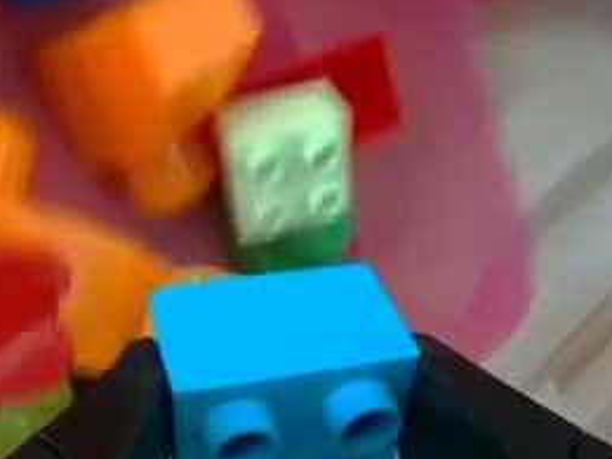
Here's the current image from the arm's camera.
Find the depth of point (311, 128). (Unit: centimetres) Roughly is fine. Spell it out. twenty centimetres
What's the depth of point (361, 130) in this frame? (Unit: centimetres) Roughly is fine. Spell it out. twenty-five centimetres
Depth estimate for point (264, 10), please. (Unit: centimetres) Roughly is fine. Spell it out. twenty-six centimetres
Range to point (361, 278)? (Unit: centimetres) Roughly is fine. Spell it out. eleven centimetres
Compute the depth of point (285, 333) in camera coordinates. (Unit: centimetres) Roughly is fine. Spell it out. ten centimetres
